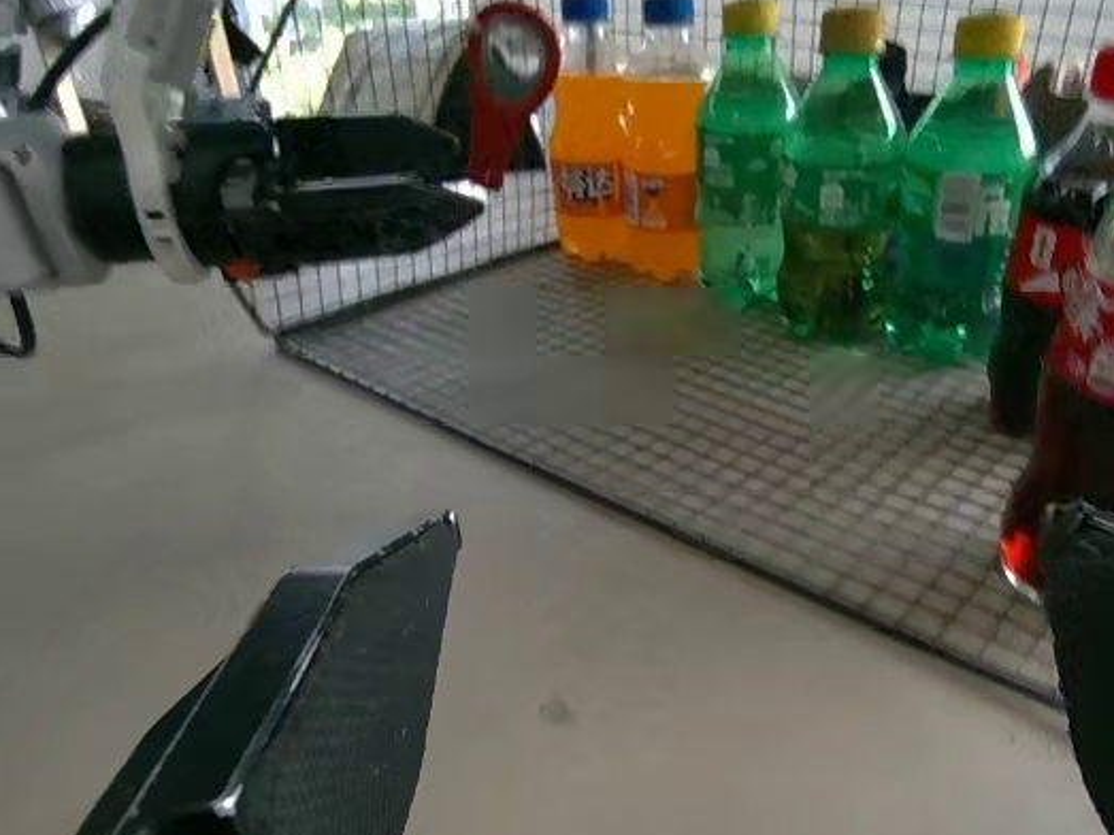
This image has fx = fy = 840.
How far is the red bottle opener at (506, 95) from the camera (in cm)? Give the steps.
True size ≈ 3.3 cm
Opposite edges: (471, 95), (546, 95)
Apparent size = 546 − 471 = 75 px
Depth = focal length × true size ÷ apparent size = 840 × 3.3 ÷ 75 = 37.0 cm
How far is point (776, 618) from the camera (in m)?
0.272
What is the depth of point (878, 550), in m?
0.299
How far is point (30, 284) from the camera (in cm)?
29.6
